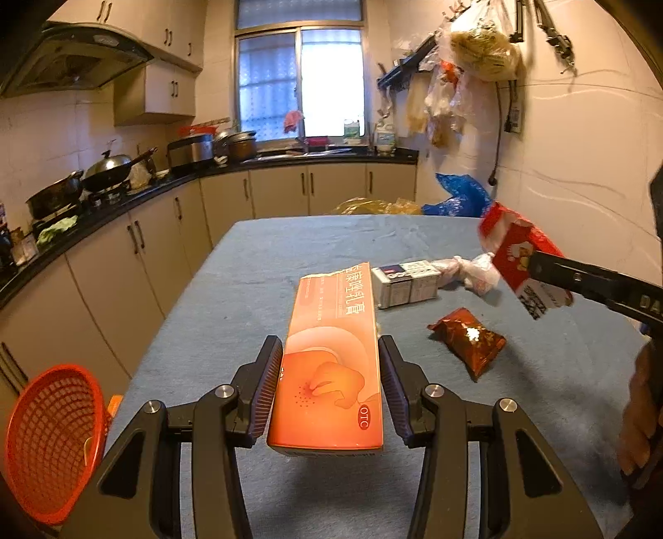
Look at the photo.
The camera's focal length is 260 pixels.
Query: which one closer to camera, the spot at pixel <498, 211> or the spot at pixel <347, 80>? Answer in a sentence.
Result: Between the spot at pixel <347, 80> and the spot at pixel <498, 211>, the nearer to the camera turns out to be the spot at pixel <498, 211>.
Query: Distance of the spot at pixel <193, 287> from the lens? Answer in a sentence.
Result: Along the camera's viewing axis, the spot at pixel <193, 287> is 1.0 ft out.
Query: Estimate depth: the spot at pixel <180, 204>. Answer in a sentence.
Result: As far as I can tell, the spot at pixel <180, 204> is 4.0 ft from the camera.
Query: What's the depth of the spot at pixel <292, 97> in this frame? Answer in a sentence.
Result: The spot at pixel <292, 97> sits 5.9 ft from the camera.
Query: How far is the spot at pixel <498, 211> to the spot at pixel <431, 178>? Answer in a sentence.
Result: The spot at pixel <498, 211> and the spot at pixel <431, 178> are 4.4 ft apart.
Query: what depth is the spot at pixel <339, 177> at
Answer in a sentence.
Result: As far as I can tell, the spot at pixel <339, 177> is 4.9 ft from the camera.
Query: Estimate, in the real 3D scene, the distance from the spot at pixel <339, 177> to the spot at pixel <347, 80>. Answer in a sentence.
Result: The spot at pixel <347, 80> lies at a distance from the spot at pixel <339, 177> of about 3.5 ft.
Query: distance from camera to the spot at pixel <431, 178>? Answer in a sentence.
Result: The estimated depth of the spot at pixel <431, 178> from the camera is 4.3 ft.
